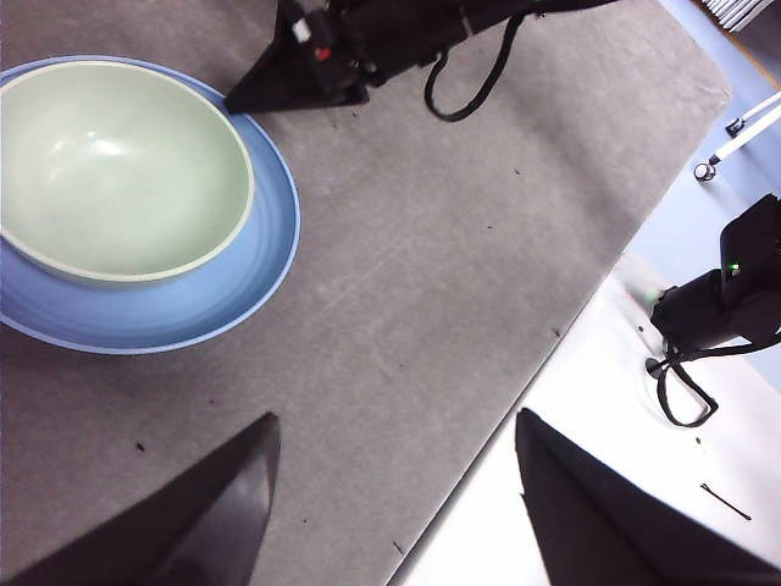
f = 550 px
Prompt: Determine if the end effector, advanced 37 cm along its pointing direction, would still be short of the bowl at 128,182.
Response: no

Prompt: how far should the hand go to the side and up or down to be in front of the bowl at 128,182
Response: left by 16 cm, up by 2 cm

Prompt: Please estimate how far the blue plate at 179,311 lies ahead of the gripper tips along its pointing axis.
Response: about 18 cm

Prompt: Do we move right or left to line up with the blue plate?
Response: left

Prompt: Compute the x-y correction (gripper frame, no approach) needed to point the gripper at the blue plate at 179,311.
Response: left by 12 cm, down by 5 cm

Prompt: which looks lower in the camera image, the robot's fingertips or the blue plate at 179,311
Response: the robot's fingertips

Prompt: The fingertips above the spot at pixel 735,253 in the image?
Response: no

